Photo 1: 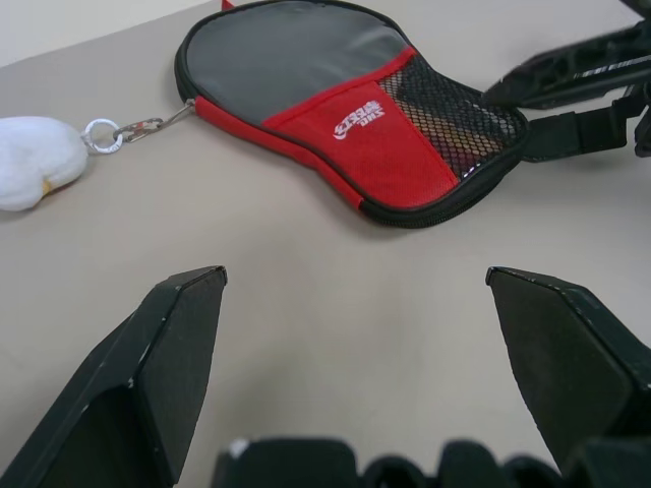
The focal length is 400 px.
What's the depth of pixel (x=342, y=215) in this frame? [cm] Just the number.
22.8
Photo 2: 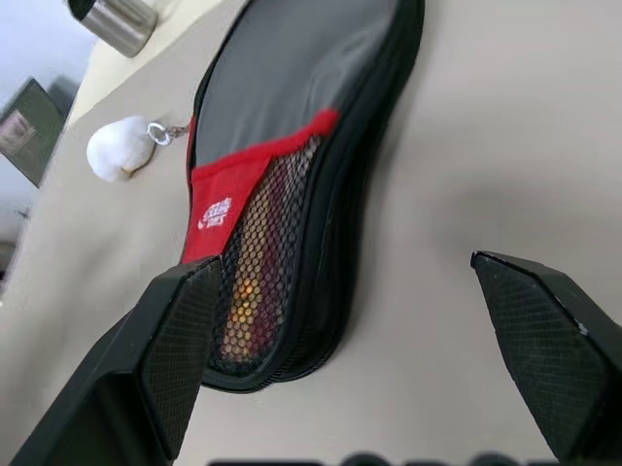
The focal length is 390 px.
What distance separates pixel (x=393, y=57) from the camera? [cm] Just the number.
18.3
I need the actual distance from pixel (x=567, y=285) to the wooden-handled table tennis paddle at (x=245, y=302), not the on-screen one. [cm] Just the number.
12.8
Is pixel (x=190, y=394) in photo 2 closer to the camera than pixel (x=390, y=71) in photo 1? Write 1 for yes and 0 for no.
1
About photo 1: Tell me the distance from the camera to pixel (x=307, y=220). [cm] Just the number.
22.5
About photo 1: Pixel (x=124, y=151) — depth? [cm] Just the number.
25.5
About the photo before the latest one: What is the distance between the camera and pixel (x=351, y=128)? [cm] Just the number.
24.4
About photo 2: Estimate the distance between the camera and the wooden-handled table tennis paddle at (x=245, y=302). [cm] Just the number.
17.3
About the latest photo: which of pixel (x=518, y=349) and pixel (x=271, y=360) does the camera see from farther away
pixel (x=271, y=360)
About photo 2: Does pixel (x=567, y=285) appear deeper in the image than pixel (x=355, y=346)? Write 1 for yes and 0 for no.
0
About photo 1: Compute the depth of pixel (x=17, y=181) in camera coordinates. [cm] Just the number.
21.2
